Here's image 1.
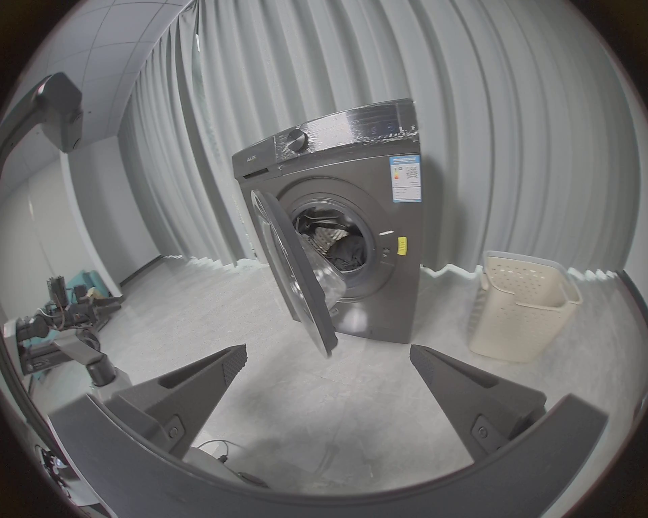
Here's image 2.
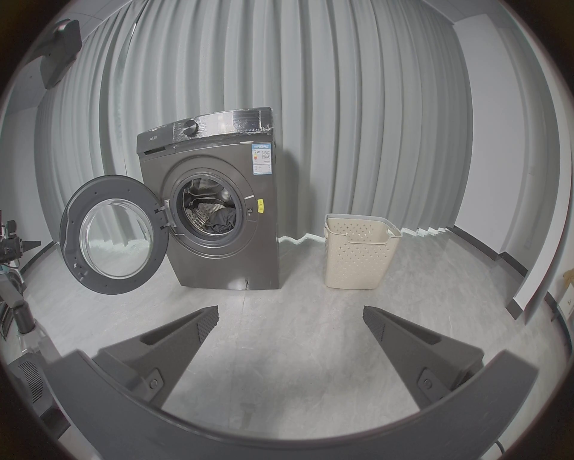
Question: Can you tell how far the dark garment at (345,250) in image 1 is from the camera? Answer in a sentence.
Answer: The camera is separated from the dark garment at (345,250) in image 1 by 0.707 m.

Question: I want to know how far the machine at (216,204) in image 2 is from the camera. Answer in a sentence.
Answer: The machine at (216,204) in image 2 is at a depth of 0.865 m.

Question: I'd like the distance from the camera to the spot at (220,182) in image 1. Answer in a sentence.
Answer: Relative to the camera, the spot at (220,182) in image 1 sits at a depth of 1.262 m.

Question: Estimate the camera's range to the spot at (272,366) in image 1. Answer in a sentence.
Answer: From the lens, the spot at (272,366) in image 1 is about 0.703 m away.

